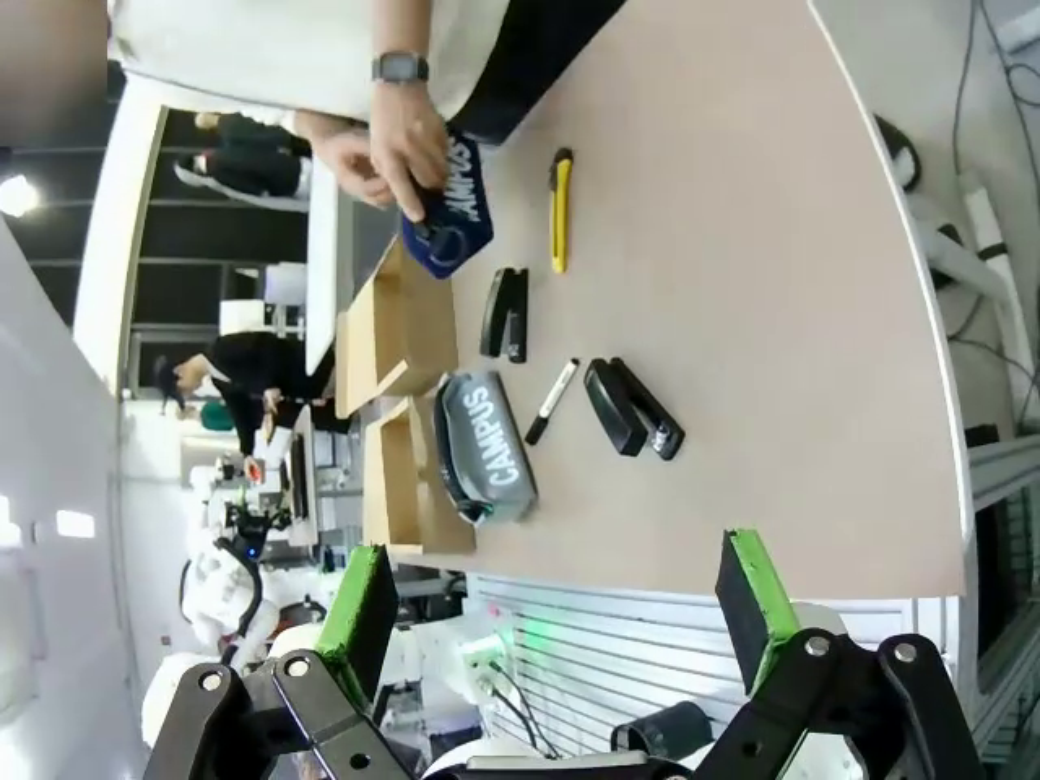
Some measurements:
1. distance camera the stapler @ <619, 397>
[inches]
20.2 inches
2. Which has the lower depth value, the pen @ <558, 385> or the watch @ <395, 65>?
The watch
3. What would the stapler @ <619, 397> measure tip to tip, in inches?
4.5 inches
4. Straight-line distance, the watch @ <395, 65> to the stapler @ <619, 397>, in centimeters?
39.9 centimeters
